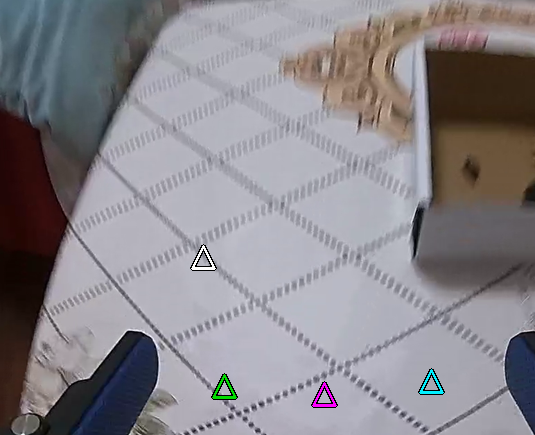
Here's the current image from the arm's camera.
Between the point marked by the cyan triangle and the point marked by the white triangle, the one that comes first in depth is the point marked by the cyan triangle.
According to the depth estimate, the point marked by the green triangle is 233 millimetres from the camera.
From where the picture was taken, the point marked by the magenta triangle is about 219 millimetres away.
